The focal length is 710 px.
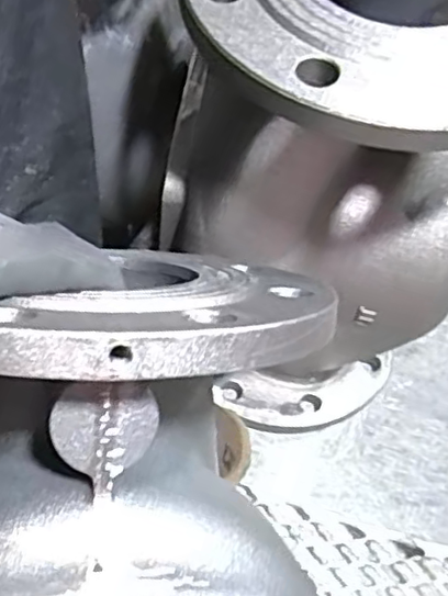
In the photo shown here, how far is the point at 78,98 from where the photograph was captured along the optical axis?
37.3 centimetres

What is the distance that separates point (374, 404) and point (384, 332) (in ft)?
0.53

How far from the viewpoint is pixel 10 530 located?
0.24 meters

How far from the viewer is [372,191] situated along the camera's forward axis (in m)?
0.44

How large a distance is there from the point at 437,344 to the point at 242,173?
35.9 cm

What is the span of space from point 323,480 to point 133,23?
386mm

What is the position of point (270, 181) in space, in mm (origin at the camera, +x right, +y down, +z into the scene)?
(23, -62, 396)

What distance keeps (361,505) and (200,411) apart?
1.027 feet

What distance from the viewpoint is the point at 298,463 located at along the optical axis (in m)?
0.61

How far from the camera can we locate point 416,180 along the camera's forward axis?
0.44 meters

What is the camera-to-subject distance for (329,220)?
430 mm

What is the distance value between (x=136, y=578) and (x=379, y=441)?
41.4cm

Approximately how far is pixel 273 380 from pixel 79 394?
0.40 m

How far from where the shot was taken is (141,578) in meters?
0.25

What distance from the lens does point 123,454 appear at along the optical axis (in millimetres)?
252

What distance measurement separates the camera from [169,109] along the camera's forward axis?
0.51m

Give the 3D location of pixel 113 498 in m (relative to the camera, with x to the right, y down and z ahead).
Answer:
(-0.042, 0.076, 0.258)

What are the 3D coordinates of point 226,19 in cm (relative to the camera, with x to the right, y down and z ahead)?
(-0.1, -13.0, 34.9)
